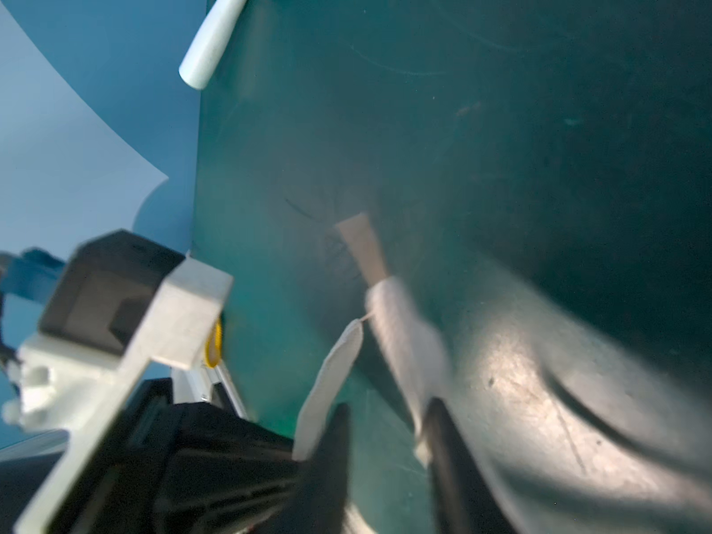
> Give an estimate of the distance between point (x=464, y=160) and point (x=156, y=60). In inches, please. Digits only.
15.6
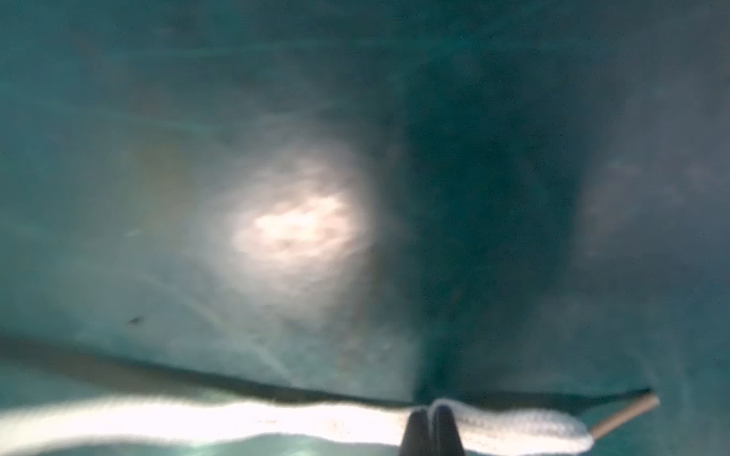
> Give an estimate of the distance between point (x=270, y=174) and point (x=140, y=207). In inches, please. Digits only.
1.1
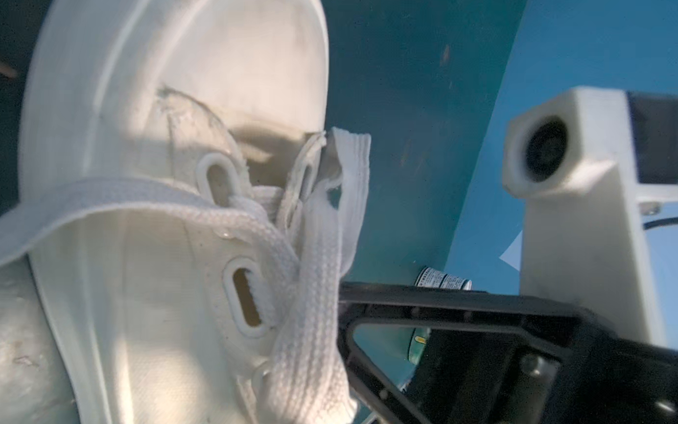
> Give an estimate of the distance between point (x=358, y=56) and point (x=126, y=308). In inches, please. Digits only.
7.8
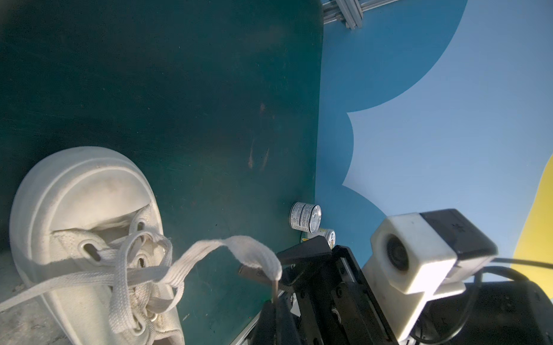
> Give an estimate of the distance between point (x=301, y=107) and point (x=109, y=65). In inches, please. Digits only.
15.8
